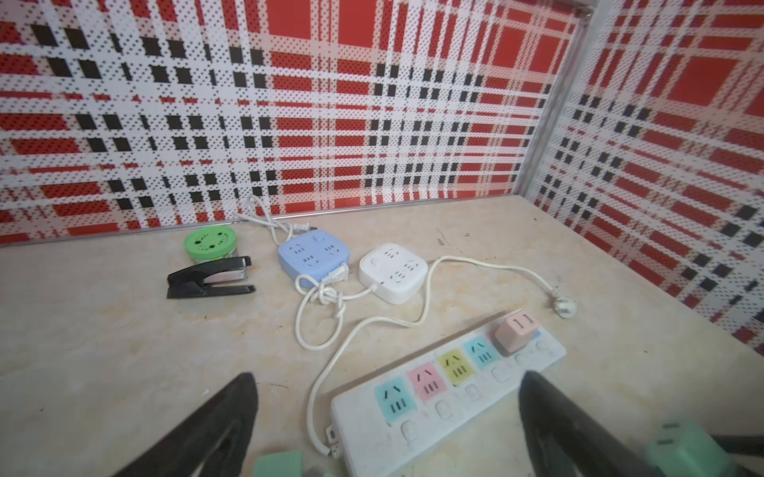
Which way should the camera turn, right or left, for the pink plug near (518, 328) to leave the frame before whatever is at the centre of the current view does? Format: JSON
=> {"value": "left"}
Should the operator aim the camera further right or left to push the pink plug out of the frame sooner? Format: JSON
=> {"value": "left"}
